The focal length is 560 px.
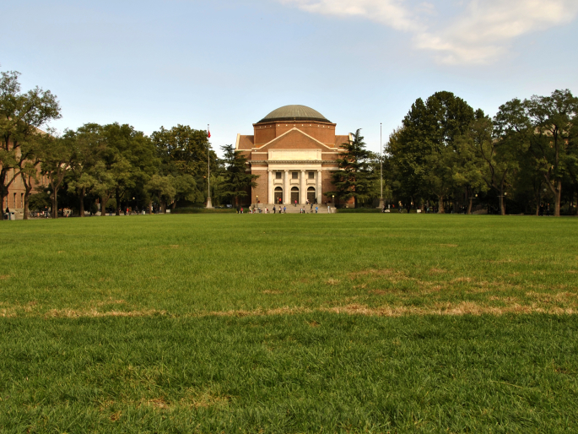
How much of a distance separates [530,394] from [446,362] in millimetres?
738

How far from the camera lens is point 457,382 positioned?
3.52 metres

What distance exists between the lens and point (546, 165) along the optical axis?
1823 inches

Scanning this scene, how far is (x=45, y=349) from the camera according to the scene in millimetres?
4429

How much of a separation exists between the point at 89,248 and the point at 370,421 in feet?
41.0

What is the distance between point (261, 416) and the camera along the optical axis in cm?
298

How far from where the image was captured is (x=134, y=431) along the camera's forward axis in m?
2.84

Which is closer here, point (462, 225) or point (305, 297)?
point (305, 297)

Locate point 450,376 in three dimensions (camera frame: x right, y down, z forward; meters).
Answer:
(1.07, 1.06, 3.67)

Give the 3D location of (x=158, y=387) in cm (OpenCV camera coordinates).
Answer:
(-83, 109, 353)

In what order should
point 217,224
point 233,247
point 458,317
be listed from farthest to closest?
point 217,224 > point 233,247 > point 458,317

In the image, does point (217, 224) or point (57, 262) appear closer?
point (57, 262)

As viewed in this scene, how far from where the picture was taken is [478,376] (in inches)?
144

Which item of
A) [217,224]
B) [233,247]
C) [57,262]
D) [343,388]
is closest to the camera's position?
[343,388]

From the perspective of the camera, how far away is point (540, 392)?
3329mm

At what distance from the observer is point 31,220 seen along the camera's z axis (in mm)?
44751

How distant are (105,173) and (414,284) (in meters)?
55.1

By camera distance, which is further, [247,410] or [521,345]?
[521,345]

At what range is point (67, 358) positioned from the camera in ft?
13.8

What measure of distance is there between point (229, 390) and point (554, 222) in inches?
1294

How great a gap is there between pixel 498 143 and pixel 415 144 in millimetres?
20699

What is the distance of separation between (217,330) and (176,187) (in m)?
76.1

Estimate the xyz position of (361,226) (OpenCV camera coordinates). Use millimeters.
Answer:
(3554, 488, 27400)
